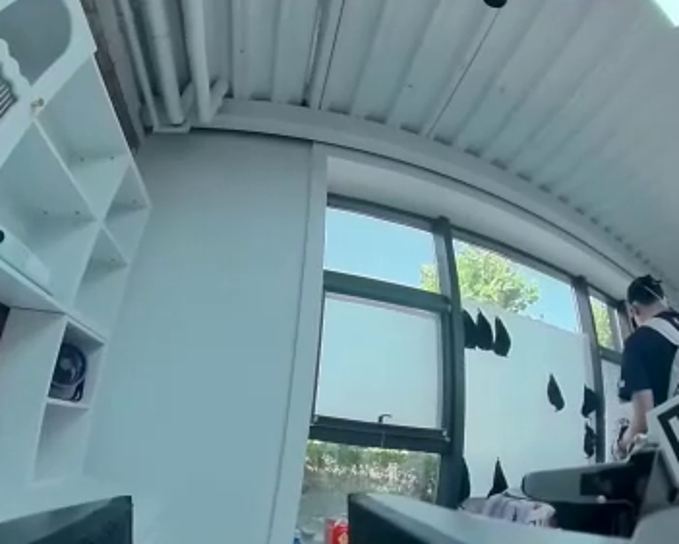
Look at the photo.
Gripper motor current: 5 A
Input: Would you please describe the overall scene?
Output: This is a tilted, wide-angle view of a bright room with a pale ridged ceiling, white shelving on the left and large dark-framed windows. Black leaf-like shapes decorate the window area, and a tree and blue sky show outside. A person in a dark top with light straps stands at the right edge.
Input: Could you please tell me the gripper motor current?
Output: 5 A
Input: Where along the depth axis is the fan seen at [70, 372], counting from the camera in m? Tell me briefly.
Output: About 0.61 m.
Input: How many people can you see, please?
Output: One person
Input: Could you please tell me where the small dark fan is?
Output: In a cubby of the white shelf
